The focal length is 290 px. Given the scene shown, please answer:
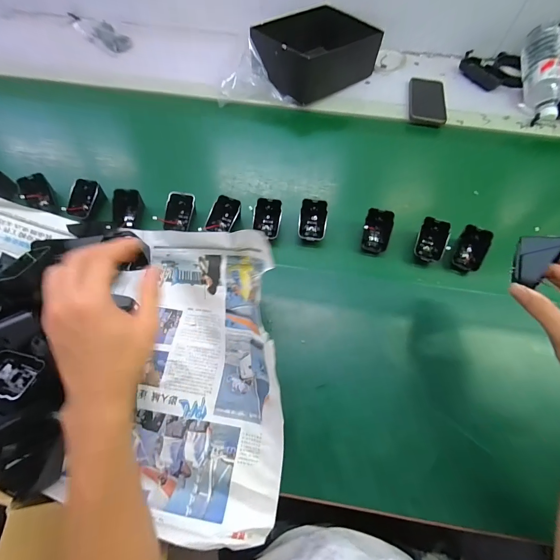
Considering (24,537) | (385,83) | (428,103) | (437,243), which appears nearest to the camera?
(24,537)

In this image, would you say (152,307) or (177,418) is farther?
(177,418)

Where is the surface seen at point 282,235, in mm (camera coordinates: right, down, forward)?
(4, -81, 519)

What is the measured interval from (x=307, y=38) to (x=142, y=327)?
0.732 metres

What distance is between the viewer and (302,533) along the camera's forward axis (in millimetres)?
403

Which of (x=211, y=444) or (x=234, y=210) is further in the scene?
(x=234, y=210)

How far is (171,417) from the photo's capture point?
1.204 ft

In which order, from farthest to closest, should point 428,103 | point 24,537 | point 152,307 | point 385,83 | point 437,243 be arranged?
1. point 385,83
2. point 428,103
3. point 437,243
4. point 24,537
5. point 152,307

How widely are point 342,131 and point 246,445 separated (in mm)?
662

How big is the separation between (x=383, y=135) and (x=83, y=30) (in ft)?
2.618

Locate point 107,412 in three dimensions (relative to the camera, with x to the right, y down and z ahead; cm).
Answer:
(-13.2, 10.1, 22.0)

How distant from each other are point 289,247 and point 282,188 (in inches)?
4.46

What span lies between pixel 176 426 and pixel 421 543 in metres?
0.387

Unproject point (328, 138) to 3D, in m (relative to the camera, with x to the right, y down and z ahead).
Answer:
(0.115, -0.338, 0.690)

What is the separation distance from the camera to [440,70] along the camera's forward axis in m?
0.722

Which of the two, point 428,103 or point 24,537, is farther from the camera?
point 428,103

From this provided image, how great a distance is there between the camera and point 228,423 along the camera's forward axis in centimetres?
36.8

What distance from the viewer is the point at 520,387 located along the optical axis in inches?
14.45

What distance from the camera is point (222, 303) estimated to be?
39.6cm

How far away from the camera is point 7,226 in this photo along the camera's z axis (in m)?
0.443

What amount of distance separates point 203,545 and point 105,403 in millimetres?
221

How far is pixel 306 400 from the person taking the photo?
1.258 feet

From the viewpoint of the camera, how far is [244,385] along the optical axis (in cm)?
37.9
